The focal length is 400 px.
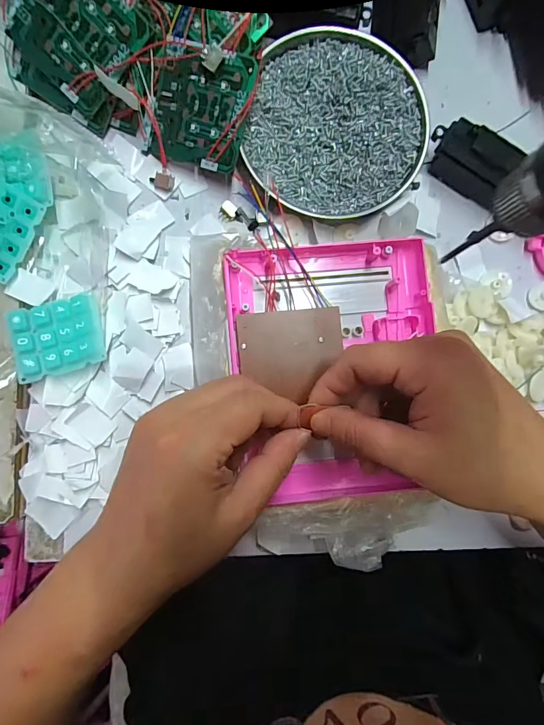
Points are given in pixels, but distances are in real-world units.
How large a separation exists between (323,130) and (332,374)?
20.1cm

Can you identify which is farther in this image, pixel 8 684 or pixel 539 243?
pixel 539 243

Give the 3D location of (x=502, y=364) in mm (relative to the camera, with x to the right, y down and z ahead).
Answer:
(172, 2, 301)

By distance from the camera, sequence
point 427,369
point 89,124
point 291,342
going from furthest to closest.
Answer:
point 89,124
point 291,342
point 427,369

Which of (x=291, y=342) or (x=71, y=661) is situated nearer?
(x=71, y=661)

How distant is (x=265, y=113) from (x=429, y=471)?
0.27m

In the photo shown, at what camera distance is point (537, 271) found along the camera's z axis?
1.023 feet

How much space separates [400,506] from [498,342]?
0.469 feet

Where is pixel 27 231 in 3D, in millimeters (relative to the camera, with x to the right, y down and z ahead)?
(-164, -88, 270)

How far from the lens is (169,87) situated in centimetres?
27.8

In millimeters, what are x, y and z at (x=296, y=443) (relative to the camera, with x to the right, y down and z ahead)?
(13, 43, 214)

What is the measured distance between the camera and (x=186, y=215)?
30.1 centimetres

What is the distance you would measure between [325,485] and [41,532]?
20.4 centimetres

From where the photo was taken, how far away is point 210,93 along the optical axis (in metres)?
0.27

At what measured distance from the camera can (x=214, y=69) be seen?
263 millimetres

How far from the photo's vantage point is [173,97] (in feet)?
0.91

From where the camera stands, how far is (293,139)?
0.30 metres

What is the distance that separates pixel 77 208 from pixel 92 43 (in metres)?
0.10

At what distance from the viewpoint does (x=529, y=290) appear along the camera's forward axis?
31.1cm

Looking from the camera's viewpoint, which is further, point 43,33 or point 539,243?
point 539,243

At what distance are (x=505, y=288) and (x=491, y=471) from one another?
0.19 metres

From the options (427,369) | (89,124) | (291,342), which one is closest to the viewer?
(427,369)

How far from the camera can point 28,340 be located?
10.32 inches
